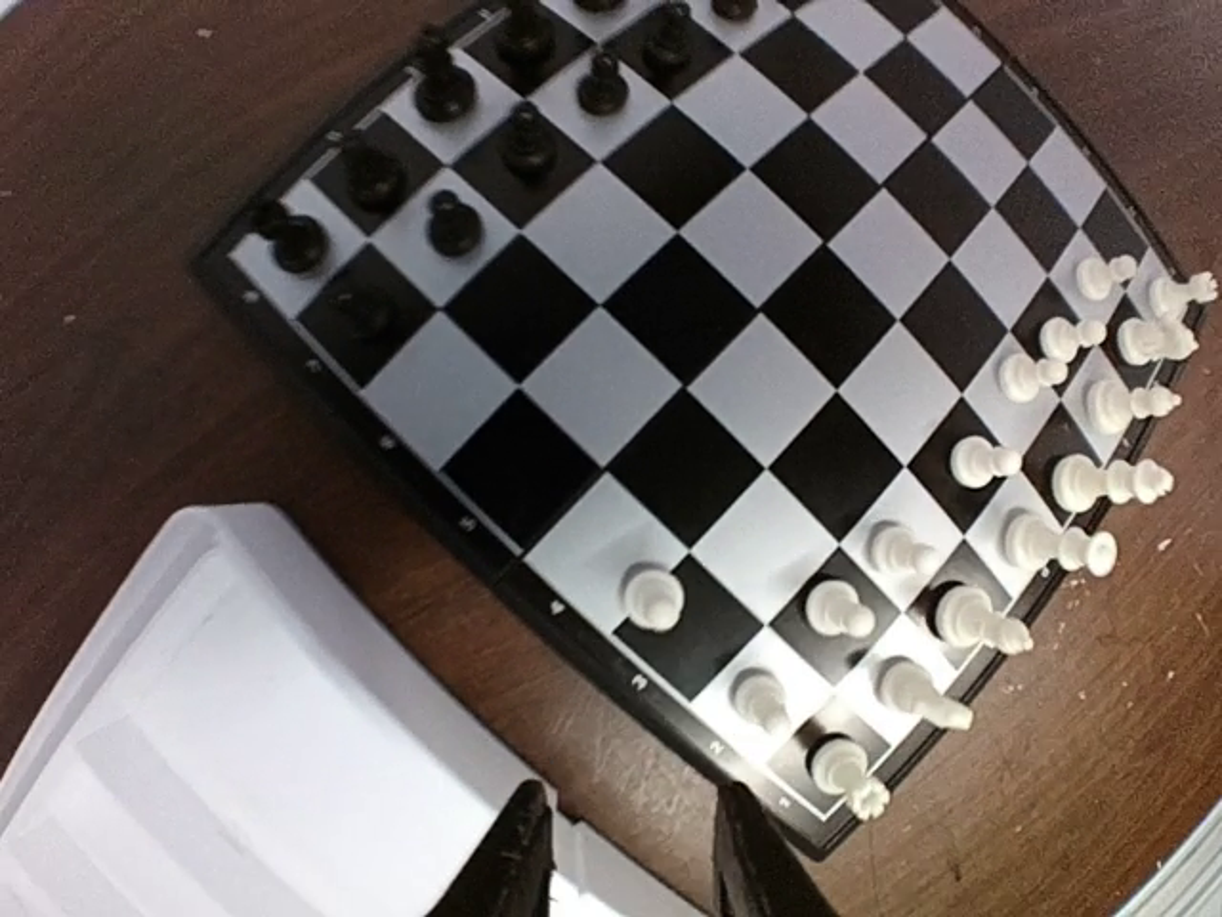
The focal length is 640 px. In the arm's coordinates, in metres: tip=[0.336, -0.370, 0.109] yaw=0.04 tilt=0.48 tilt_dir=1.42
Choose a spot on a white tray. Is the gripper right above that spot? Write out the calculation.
White tray: pixel (230, 728)
Spot straight below the gripper: (607, 678)
Offset right in the picture ≈ -0.126 m
Offset up in the picture ≈ -0.027 m
Picture right, in the arm's axes = (cos(yaw), sin(yaw)) = (cos(0.04), sin(0.04)) = (0.999, 0.040)
Picture up, in the arm's axes = (-sin(yaw), cos(yaw)) = (-0.040, 0.999)
Move = offset right × picture right + offset up × picture up = -0.126 × (0.999, 0.040) + (-0.027) × (-0.040, 0.999) = (-0.125, -0.032) m
Goal = tip + move = (0.336, -0.370) + (-0.125, -0.032) = (0.211, -0.402) m
Distance to move = √((-0.125)² + (-0.032)²) = 0.129 m
Lined up (within 0.02 m)? 0.129 ≥ 0.02, so no
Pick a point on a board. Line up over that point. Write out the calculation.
Board: pixel (688, 304)
Spot straight below the gripper: (607, 678)
Offset right in the picture ≈ 0.022 m
Offset up in the picture ≈ 0.105 m
Picture right, in the arm's axes = (cos(yaw), sin(yaw)) = (cos(0.04), sin(0.04)) = (0.999, 0.040)
Picture up, in the arm's axes = (-sin(yaw), cos(yaw)) = (-0.040, 0.999)
Move = offset right × picture right + offset up × picture up = 0.022 × (0.999, 0.040) + 0.105 × (-0.040, 0.999) = (0.018, 0.106) m
Goal = tip + move = (0.336, -0.370) + (0.018, 0.106) = (0.354, -0.264) m
Distance to move = √(0.018² + 0.106²) = 0.108 m
Lined up before moving (within 0.02 m)? 0.108 ≥ 0.02, so no
